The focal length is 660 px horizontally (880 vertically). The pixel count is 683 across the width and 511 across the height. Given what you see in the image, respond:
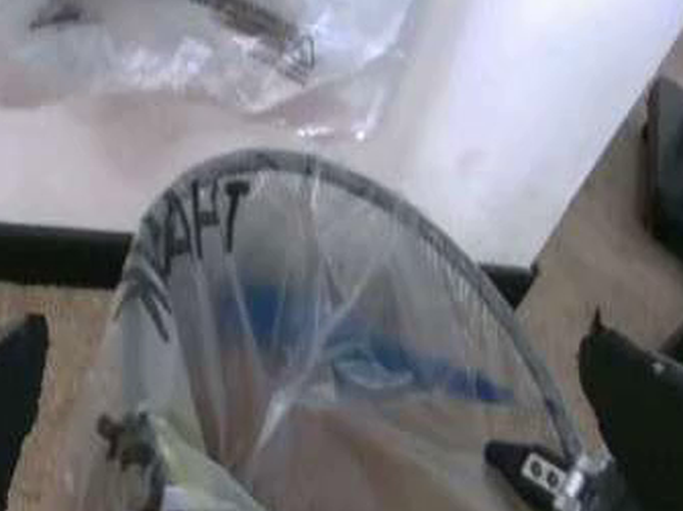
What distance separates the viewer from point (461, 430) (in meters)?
0.380

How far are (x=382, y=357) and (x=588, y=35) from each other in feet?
1.324

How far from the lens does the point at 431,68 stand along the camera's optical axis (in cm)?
62.3

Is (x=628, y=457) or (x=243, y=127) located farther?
(x=243, y=127)

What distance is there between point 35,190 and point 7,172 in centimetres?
2.6

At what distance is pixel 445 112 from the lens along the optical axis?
0.663 m

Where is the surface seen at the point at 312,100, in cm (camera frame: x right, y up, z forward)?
(-2.3, 8.6, 51.0)

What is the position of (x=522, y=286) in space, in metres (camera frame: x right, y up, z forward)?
(0.226, -0.032, 0.877)

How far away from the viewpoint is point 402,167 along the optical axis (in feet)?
2.236

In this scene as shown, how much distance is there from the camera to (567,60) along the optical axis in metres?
0.685

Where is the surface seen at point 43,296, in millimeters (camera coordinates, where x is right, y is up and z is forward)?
(-268, -27, 569)

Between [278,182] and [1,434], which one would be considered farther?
[278,182]

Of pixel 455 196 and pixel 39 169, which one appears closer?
pixel 39 169

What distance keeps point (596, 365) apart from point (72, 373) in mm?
505

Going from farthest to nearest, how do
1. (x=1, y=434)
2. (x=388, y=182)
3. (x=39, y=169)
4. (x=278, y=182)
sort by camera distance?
(x=388, y=182) > (x=39, y=169) > (x=278, y=182) > (x=1, y=434)

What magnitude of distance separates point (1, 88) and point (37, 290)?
22.1 cm

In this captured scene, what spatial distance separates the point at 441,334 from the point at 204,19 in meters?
0.237

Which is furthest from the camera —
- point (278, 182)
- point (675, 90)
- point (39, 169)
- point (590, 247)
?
point (675, 90)

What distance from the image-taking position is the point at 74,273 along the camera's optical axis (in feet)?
1.910

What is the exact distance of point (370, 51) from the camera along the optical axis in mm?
498

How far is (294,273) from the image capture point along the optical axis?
38.2 cm

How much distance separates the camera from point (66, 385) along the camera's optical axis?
533 mm

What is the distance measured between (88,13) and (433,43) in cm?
30.8
